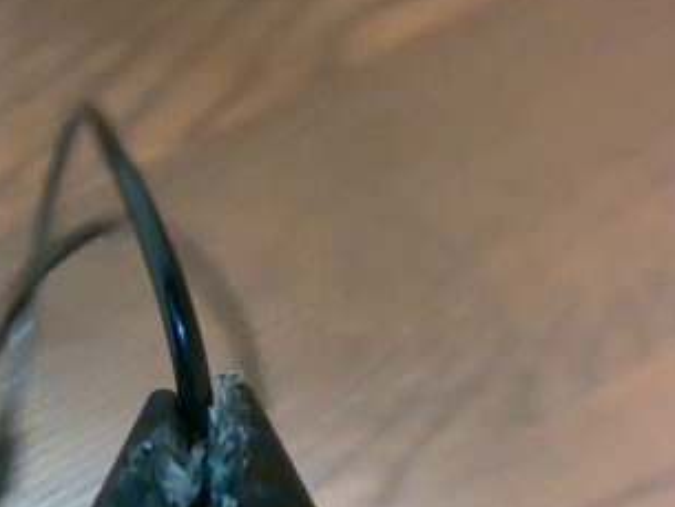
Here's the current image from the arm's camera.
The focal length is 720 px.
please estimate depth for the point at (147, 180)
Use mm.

The depth is 305 millimetres.

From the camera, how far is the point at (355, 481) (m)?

About 0.329 metres.

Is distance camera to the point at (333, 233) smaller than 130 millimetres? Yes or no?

No.

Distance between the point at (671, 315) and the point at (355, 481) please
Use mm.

About 170 millimetres, straight-line.

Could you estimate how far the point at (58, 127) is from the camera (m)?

Roughly 0.294 metres.

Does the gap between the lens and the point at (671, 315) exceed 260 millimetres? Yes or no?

Yes.

